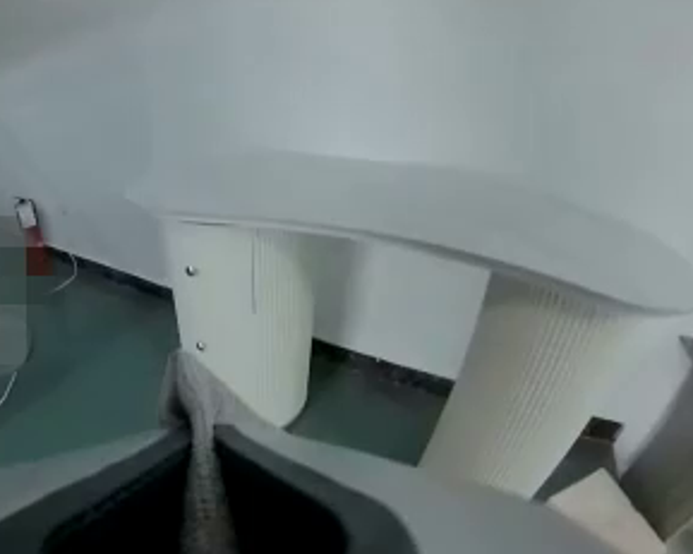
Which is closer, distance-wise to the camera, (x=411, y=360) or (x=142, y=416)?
(x=142, y=416)

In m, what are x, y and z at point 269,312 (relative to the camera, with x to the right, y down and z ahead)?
(-0.174, 0.086, 0.843)

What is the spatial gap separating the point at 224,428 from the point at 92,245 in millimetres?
2038

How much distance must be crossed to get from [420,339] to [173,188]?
36.27 inches

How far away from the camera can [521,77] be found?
0.86m

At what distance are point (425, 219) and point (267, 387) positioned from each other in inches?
24.63

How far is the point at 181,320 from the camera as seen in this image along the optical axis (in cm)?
87.9

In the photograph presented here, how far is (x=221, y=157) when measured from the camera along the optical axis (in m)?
1.18

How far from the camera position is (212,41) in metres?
0.99

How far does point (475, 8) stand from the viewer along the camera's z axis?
2.654ft

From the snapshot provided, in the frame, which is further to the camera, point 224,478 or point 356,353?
point 356,353

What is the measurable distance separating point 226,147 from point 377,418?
1.05m

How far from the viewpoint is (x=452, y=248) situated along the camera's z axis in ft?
1.77

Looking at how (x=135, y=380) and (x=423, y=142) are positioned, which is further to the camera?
(x=135, y=380)

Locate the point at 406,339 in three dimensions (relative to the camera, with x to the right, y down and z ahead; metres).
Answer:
(0.205, 0.208, 1.286)

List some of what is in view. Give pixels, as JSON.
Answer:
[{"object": "small grey cloth", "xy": [200, 516]}]

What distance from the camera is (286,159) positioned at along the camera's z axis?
3.297 ft

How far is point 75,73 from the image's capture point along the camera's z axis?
1171 millimetres
